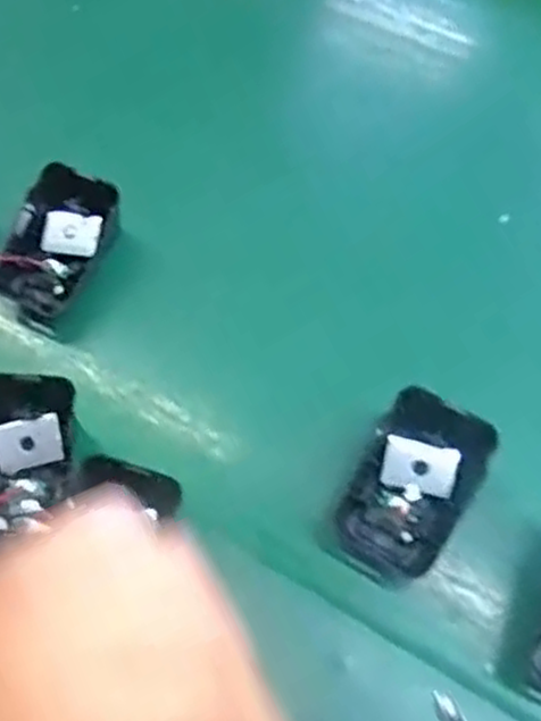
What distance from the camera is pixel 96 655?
21.8 cm

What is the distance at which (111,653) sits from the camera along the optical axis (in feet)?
0.72

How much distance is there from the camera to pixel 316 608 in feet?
1.17

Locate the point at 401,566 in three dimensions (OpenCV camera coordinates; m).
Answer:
(0.051, 0.083, 0.358)

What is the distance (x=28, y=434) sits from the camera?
0.35m

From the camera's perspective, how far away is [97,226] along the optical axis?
1.325ft

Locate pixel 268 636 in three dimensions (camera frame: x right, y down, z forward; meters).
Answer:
(-0.002, 0.111, 0.353)

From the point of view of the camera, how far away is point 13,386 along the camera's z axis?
345mm

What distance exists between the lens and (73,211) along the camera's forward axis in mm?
400

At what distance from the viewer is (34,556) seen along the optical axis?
24.6 cm

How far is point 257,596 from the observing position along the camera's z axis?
1.173ft

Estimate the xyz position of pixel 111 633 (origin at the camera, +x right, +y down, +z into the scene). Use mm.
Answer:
(-42, 71, 223)

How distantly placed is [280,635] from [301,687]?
0.02m
